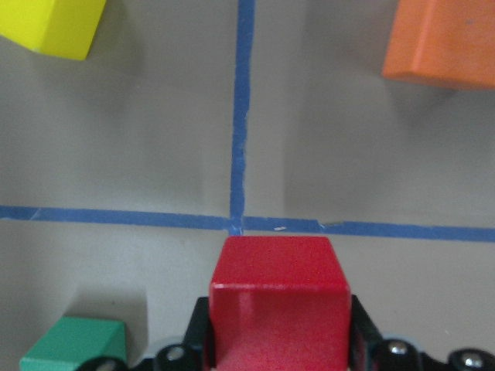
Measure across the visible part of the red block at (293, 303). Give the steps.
Real size ≈ 4.9 cm
Edges: (209, 303), (350, 303)
Size in pixels = 350 − 209 = 141 px
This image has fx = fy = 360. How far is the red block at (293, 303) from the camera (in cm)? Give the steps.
Distance from the camera = focal length × real size / size in pixels = 360 × 4.9 / 141 = 12.5 cm
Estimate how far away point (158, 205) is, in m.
0.24
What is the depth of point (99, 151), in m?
0.23
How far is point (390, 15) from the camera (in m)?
0.20
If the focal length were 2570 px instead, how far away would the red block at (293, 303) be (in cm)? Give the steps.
Distance from the camera = focal length × real size / size in pixels = 2570 × 4.9 / 141 = 89.3 cm
